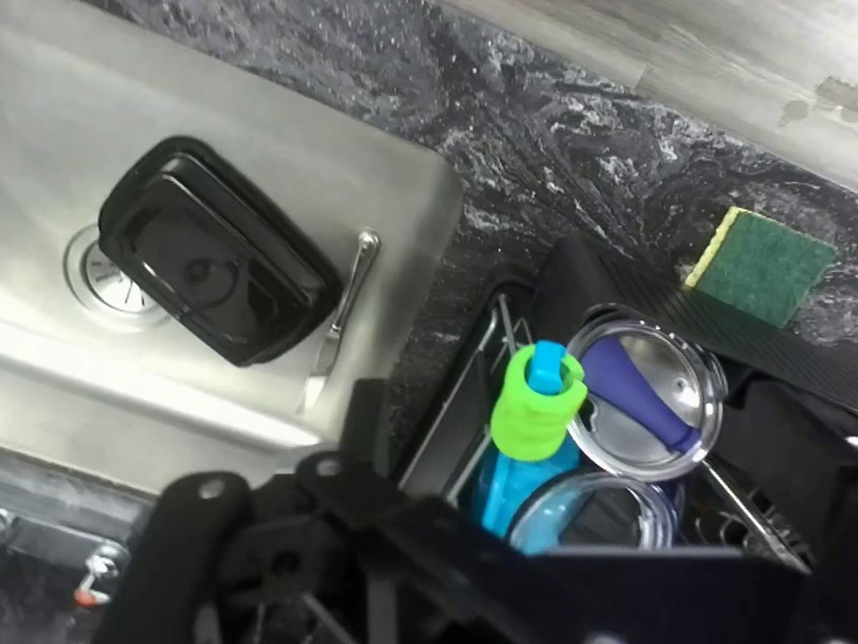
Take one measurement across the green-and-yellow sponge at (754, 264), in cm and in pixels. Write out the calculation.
True span ≈ 8.5 cm
Edges: (708, 245), (811, 289)
Apparent span = √((811 − 708)² + (289 − 245)²) = 112 px
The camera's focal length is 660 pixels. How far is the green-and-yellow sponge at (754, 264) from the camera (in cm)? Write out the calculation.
Distance from the camera = focal length × true span ÷ apparent span = 660 × 8.5 ÷ 112 = 50.1 cm
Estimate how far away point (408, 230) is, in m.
0.61
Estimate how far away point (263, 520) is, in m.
0.11
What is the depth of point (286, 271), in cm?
59.4
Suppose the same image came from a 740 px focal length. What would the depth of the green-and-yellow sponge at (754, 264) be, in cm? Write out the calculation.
Distance from the camera = focal length × true span ÷ apparent span = 740 × 8.5 ÷ 112 = 56.2 cm
